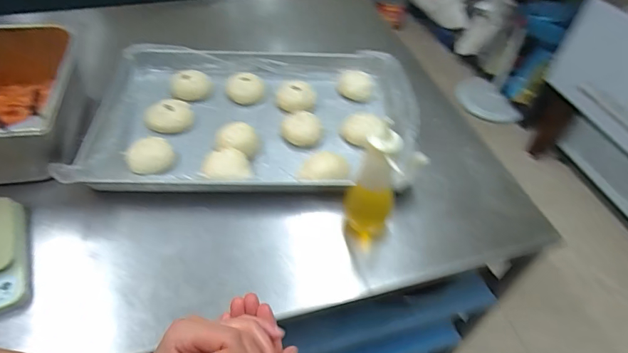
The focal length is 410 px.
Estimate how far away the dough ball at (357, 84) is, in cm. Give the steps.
Edge pixels: (336, 86), (373, 86)
Physical size ≈ 8.8 cm
Apparent size = 373 - 336 = 37 px
Distance from the camera = focal length · physical size / apparent size = 410 · 8.8 / 37 = 97.5 cm
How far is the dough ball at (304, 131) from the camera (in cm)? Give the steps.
Edge pixels: (280, 129), (323, 129)
Physical size ≈ 8.8 cm
Apparent size = 323 - 280 = 43 px
Distance from the camera = focal length · physical size / apparent size = 410 · 8.8 / 43 = 83.9 cm
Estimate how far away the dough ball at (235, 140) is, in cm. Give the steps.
Edge pixels: (215, 140), (259, 140)
Physical size ≈ 8.7 cm
Apparent size = 259 - 215 = 44 px
Distance from the camera = focal length · physical size / apparent size = 410 · 8.7 / 44 = 81.1 cm
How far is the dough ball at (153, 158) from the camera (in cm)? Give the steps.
Edge pixels: (124, 155), (175, 155)
Physical size ≈ 9.9 cm
Apparent size = 175 - 124 = 51 px
Distance from the camera = focal length · physical size / apparent size = 410 · 9.9 / 51 = 79.6 cm
